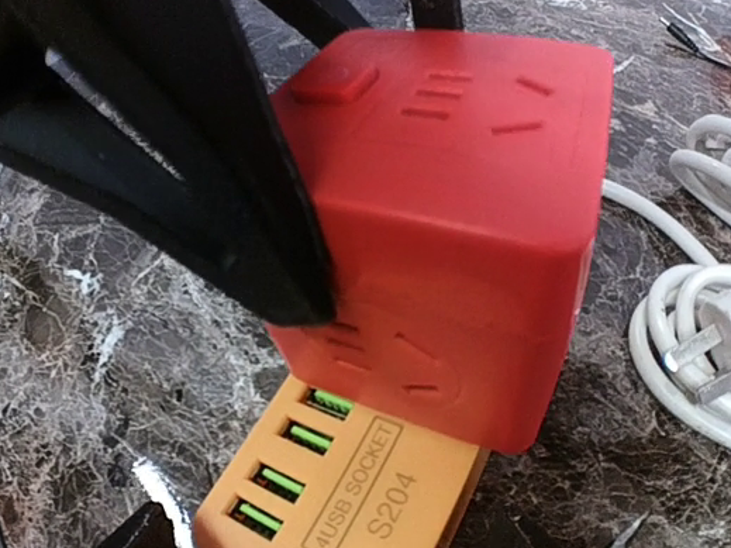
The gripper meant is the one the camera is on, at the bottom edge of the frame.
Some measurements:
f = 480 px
**How far off is the orange socket strip from whoever took this picture in cm? No need to be exact. Leave out the unit.**
9

